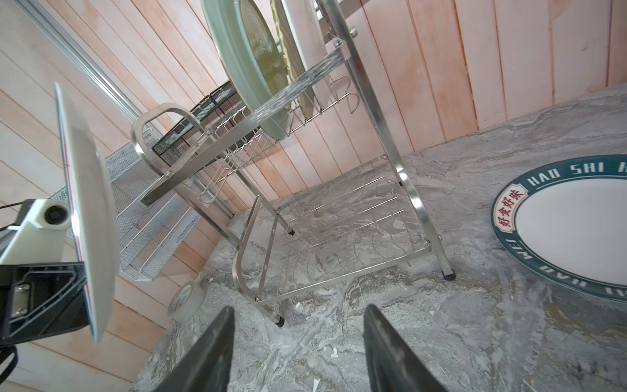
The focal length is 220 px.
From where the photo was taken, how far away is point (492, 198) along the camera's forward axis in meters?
0.366

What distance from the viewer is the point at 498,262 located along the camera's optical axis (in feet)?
0.987

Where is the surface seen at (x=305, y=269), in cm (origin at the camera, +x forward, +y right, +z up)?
(50.2, 1.6, -16.4)

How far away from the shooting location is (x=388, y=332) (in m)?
0.074

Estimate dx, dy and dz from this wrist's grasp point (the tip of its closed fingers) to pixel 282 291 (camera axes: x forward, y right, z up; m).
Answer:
(0.400, -0.034, -0.160)

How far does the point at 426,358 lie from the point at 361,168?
1.496ft

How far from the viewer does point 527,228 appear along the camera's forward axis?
30.2 cm

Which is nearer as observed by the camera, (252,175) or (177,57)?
(177,57)

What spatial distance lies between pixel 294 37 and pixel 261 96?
69 millimetres

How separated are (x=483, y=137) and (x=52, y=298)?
2.324 feet

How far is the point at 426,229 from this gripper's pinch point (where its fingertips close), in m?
0.245

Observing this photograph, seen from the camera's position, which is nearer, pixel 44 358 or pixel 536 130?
pixel 536 130

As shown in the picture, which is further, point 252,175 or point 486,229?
point 252,175

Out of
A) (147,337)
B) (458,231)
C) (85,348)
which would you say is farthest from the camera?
(147,337)

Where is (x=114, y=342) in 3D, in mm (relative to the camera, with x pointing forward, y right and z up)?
(629, -529, -406)

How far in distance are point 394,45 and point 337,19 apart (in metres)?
0.328

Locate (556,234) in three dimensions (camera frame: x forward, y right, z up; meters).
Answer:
(0.285, 0.337, -0.051)

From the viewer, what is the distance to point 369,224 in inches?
18.90

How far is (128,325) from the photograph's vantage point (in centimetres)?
66.3

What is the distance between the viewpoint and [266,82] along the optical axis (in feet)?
0.817

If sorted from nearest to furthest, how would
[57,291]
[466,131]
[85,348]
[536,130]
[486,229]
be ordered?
1. [57,291]
2. [486,229]
3. [536,130]
4. [466,131]
5. [85,348]

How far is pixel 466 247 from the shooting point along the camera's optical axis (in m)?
0.336

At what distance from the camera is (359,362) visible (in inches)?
12.37

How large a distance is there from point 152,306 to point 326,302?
0.632 metres

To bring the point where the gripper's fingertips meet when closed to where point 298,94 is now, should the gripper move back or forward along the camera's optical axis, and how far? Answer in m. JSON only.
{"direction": "forward", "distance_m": 0.103}

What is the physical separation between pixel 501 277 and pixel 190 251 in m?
0.892

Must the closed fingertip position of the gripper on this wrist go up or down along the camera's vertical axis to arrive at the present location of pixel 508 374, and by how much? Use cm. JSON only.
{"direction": "down", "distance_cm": 12.9}
